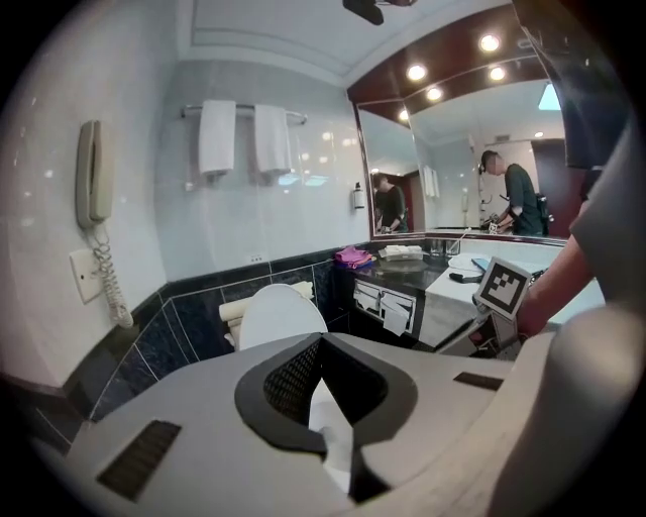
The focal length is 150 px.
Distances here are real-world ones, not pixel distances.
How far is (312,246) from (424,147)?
1.050 m

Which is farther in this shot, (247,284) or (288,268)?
(288,268)

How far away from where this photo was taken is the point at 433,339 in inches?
17.05

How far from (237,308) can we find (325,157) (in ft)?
2.957

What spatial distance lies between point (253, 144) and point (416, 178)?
105.2 centimetres

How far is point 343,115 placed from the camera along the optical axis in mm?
822

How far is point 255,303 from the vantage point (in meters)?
0.498

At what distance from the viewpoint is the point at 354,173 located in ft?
2.990

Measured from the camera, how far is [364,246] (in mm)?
1016

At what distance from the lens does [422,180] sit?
0.885 m

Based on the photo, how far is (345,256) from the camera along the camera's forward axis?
84.5 centimetres

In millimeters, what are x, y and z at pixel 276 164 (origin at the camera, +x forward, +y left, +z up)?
(560, 178, 379)

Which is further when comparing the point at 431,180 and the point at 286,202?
the point at 431,180

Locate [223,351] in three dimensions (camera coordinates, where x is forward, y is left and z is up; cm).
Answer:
(61.1, 47.5, -47.6)

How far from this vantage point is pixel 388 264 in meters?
0.787

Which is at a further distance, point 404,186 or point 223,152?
point 404,186

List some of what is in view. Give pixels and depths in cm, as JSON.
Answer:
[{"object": "lid", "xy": [281, 312], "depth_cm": 54.0}]

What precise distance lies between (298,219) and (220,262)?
412mm
